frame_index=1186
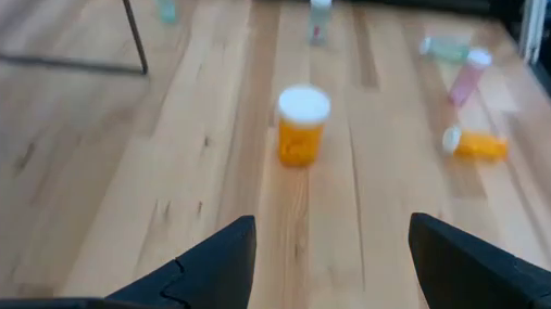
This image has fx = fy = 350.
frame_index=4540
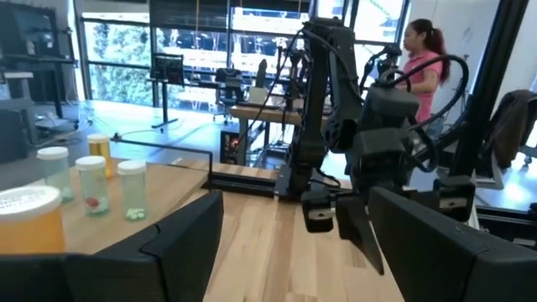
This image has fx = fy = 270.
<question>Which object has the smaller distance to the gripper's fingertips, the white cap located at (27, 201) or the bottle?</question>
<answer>the white cap</answer>
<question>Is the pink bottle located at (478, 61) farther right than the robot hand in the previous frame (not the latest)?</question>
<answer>yes</answer>
